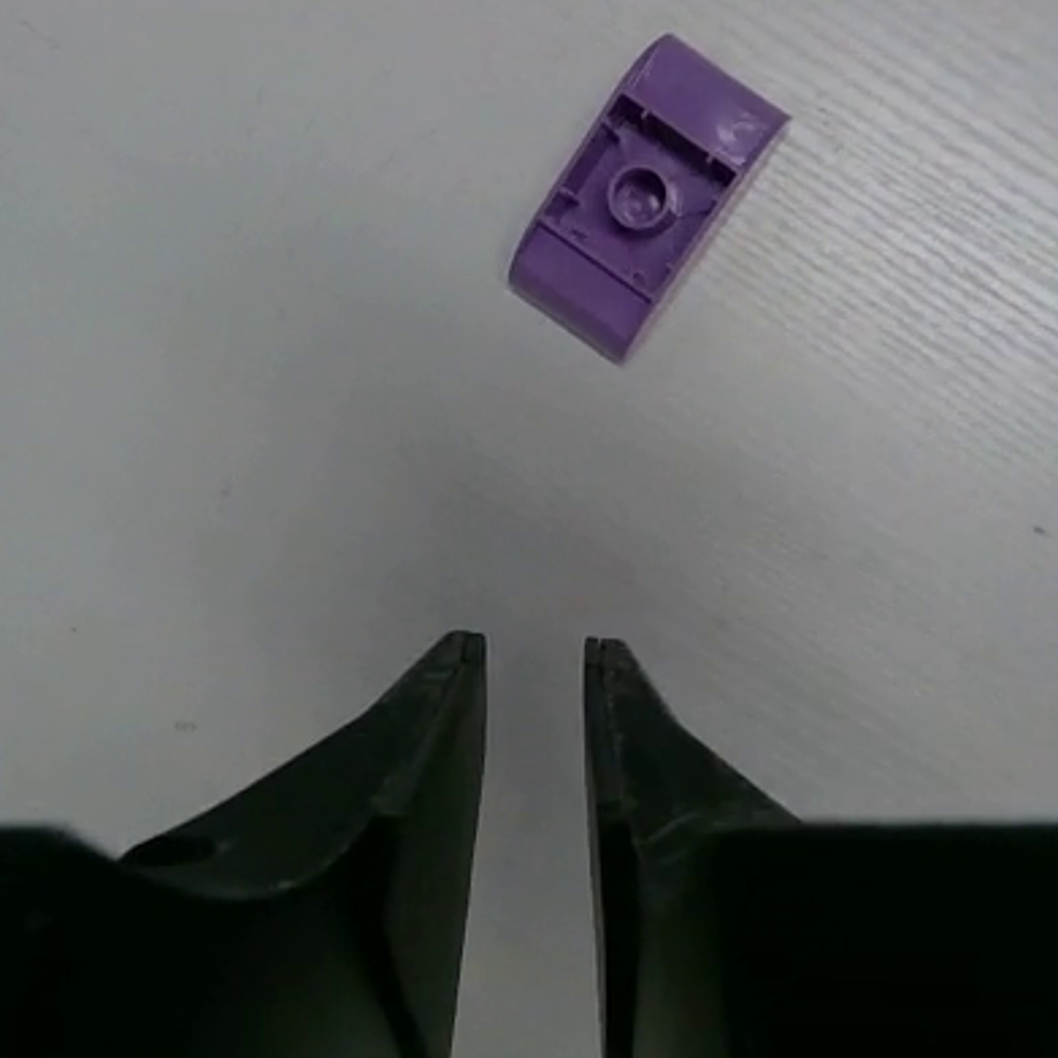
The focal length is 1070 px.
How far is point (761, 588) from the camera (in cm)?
25.1
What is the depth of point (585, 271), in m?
0.226
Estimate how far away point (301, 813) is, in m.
0.084
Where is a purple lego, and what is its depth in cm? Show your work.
Position in the image: (677, 139)
Edges: (556, 317), (723, 74)
Size in the image = √((723 − 556)² + (317 − 74)²) = 295 px
Actual size ≈ 6.0 cm
Distance from the camera = focal length × actual size / size in the image = 1070 × 6.0 / 295 = 21.8 cm
